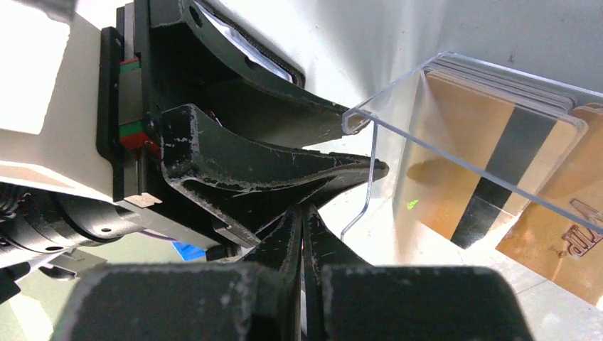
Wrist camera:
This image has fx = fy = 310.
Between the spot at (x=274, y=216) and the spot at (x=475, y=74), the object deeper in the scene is the spot at (x=274, y=216).
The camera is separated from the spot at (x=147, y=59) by 9.7 centimeters.
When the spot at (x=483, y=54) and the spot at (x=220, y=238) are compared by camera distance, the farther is the spot at (x=220, y=238).
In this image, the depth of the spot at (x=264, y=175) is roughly 11.2 centimeters.
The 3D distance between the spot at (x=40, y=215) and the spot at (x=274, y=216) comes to 9.5 centimeters.
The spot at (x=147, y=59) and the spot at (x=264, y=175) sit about 5.4 centimeters from each other.
